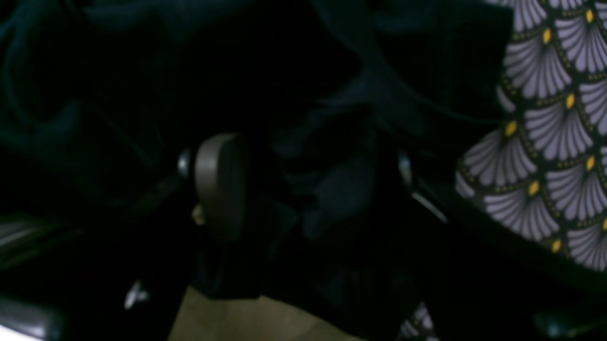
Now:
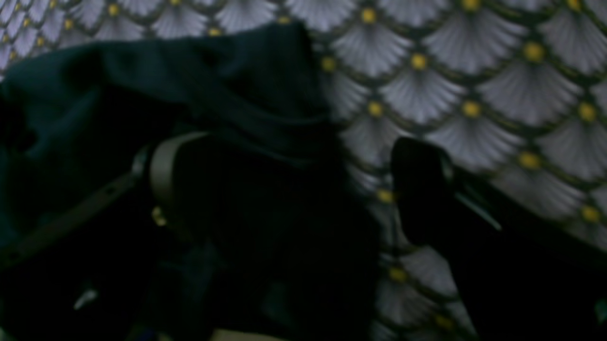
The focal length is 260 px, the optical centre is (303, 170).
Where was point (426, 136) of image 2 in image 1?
[547, 176]
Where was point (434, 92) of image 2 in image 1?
[573, 136]
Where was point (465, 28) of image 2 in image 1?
out of view
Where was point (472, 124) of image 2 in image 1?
[589, 177]
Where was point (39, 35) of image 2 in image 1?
out of view
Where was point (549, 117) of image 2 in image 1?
out of view
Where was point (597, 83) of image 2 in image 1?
out of view
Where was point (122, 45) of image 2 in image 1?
out of view
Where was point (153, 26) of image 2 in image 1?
out of view
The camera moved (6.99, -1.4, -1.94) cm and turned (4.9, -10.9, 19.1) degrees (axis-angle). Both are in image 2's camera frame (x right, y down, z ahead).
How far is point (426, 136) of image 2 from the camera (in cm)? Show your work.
In image 1: (547, 176)
Lens distortion: small
With the camera's turn undone = (547, 176) rotated by (-4.9, 10.9, -19.1) degrees = (647, 94)
Parallax in x = 647 − 426 = 221 px
Pixels from centre = 647 − 303 = 344 px
Depth = (focal length × move right − pixels from centre × move ahead) ÷ parallax = (260 × 6.99 − 344 × (-1.94)) ÷ 221 = (1817.4 − (-667.36)) ÷ 221 = 2484.76 ÷ 221 = 11.2 cm
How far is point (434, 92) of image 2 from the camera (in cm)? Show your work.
In image 1: (573, 136)
Lens distortion: small
With the camera's turn undone = (573, 136) rotated by (-4.9, 10.9, -19.1) degrees = (660, 37)
Parallax in x = 660 − 434 = 226 px
Pixels from centre = 660 − 303 = 357 px
Depth = (focal length × move right − pixels from centre × move ahead) ÷ parallax = (260 × 6.99 − 357 × (-1.94)) ÷ 226 = (1817.4 − (-692.58)) ÷ 226 = 2509.98 ÷ 226 = 11.1 cm
